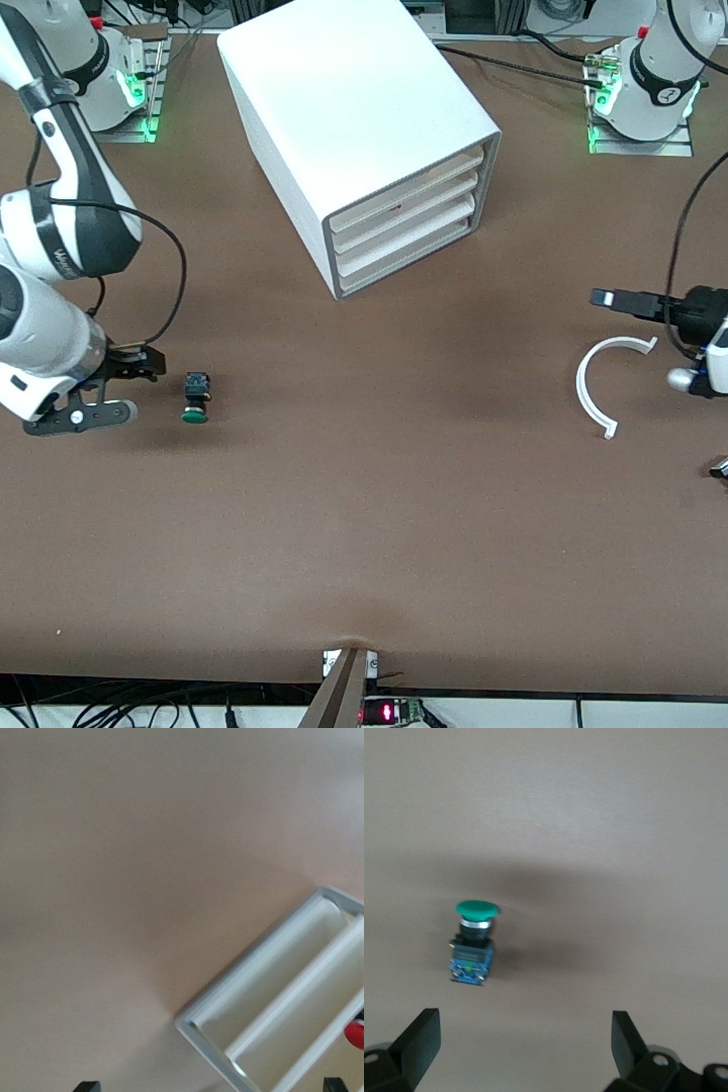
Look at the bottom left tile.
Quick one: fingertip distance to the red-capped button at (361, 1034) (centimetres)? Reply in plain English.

Straight-line range from the fingertips to the red-capped button at (361, 1034): 31.1 cm.

